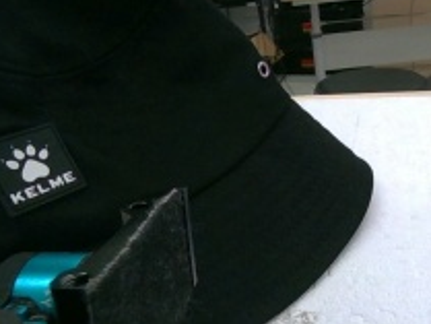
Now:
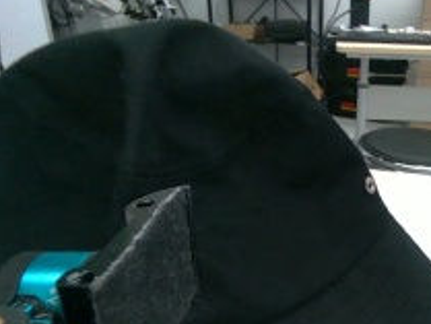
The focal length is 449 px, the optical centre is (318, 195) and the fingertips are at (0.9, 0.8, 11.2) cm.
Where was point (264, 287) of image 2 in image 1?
[160, 178]
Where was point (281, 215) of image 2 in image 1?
[173, 109]
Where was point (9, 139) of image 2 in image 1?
out of view
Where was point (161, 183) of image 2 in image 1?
[32, 82]
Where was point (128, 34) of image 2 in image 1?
out of view
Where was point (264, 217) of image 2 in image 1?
[155, 112]
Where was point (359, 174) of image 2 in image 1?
[250, 58]
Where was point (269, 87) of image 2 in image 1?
out of view
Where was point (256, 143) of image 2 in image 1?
[137, 39]
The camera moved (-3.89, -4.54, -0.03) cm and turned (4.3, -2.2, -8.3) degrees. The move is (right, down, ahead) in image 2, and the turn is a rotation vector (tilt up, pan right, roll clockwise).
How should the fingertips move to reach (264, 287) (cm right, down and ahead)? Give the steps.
Match in image 1: (160, 178)
Lens distortion: small
Corrected for the turn = (160, 178) rotated by (-4.3, 2.2, 8.3) degrees = (181, 191)
Shift in y = 191 - 287 = -96 px
Pixels from centre = 191 - 195 = -4 px
Depth = (focal length * move down - pixels from centre * move ahead) / shift = (449 * (-4.54) - (-4) * (-0.03)) / (-96) = (-2038.46 - 0.12) / (-96) = -2038.58 / (-96) = 21.2 cm
Right of the camera = (x - centre x) * depth / focal length = (264 - 318) * 21.2 / 449 = -2.5 cm
Down from the camera = (y - centre y) * depth / focal length = (287 - 195) * 21.2 / 449 = 4.3 cm
From the fingertips = (right, down, depth) - fingertips = (-2.5, 4.3, 21.2) - (0.9, 0.8, 11.2) = (-3.4, 3.5, 10.0) cm
Between the fingers? no
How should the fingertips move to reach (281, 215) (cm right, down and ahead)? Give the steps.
Match in image 1: (173, 109)
Lens distortion: small
Corrected for the turn = (173, 109) rotated by (-4.3, 2.2, 8.3) degrees = (205, 126)
Shift in y = 126 - 215 = -89 px
Pixels from centre = 126 - 195 = -69 px
Depth = (focal length * move down - pixels from centre * move ahead) / shift = (449 * (-4.54) - (-69) * (-0.03)) / (-89) = (-2038.46 - 2.07) / (-89) = -2040.53 / (-89) = 22.9 cm
Right of the camera = (x - centre x) * depth / focal length = (281 - 318) * 22.9 / 449 = -1.9 cm
Down from the camera = (y - centre y) * depth / focal length = (215 - 195) * 22.9 / 449 = 1.0 cm
From the fingertips = (right, down, depth) - fingertips = (-1.9, 1.0, 22.9) - (0.9, 0.8, 11.2) = (-2.8, 0.2, 11.7) cm
Between the fingers? no
